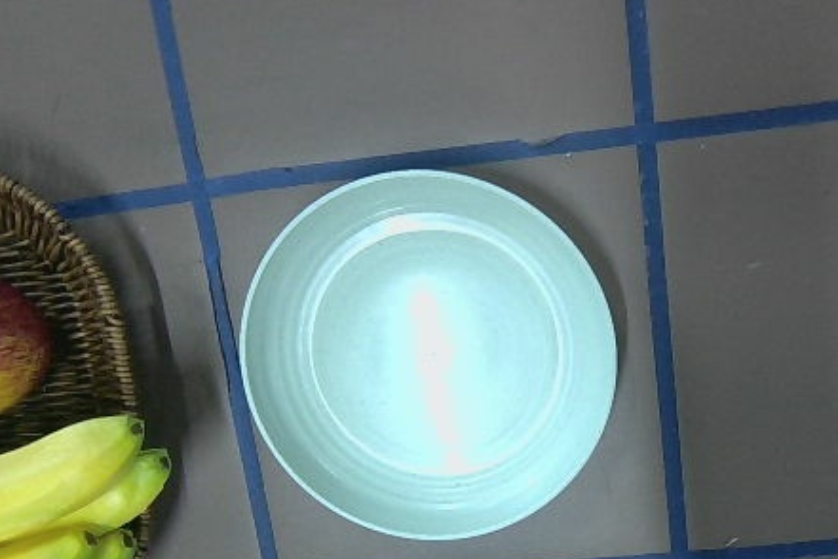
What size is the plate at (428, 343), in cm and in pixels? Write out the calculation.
Real span: about 19.7 cm
Edge pixels: (240, 355), (614, 355)
Span in pixels = 614 - 240 = 374 px
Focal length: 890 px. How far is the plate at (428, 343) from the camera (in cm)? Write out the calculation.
Depth = focal length * real span / span in pixels = 890 * 19.7 / 374 = 46.9 cm
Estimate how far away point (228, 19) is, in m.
0.452
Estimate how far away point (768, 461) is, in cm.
48.9
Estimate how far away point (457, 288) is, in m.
0.471
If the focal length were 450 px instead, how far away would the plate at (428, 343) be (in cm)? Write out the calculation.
Depth = focal length * real span / span in pixels = 450 * 19.7 / 374 = 23.7 cm
